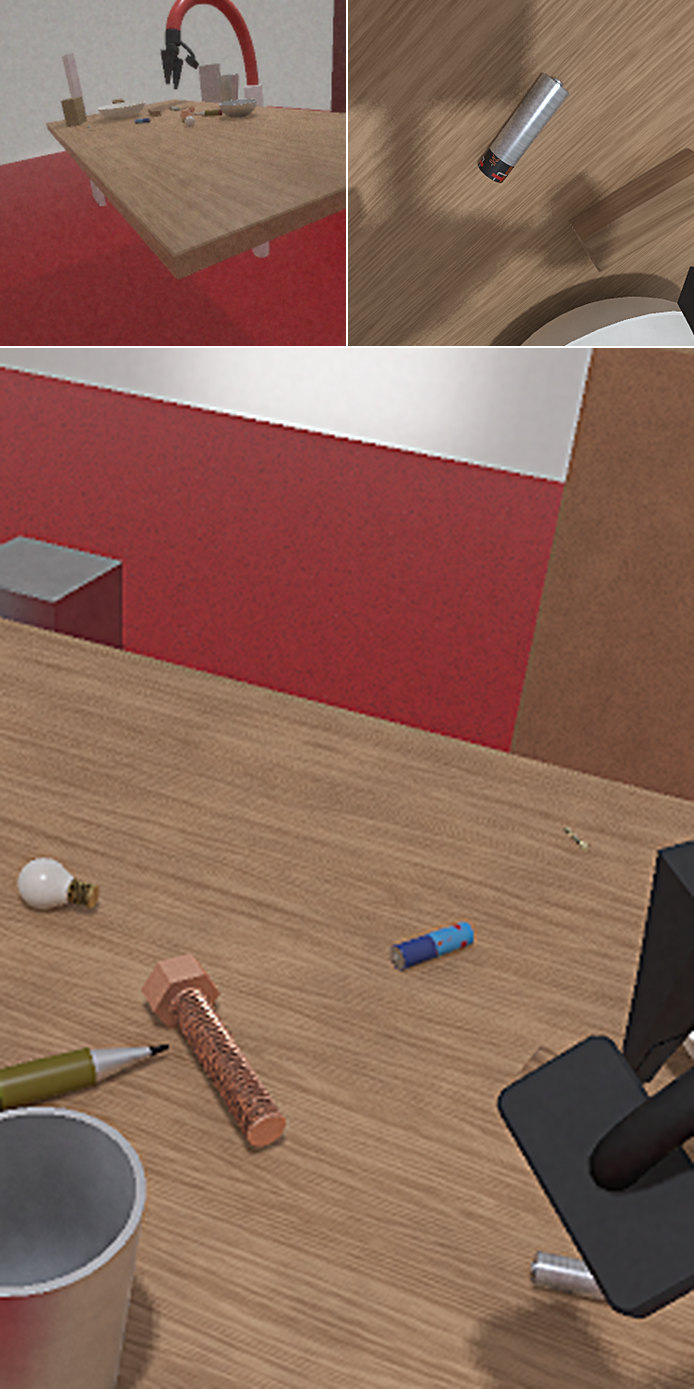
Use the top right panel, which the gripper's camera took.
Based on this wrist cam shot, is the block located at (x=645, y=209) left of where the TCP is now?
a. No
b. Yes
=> a
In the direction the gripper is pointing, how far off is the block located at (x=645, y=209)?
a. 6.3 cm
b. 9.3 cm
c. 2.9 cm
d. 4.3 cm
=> b
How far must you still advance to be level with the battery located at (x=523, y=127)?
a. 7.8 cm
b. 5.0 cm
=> a
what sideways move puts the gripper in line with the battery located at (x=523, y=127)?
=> Right 0.8 cm
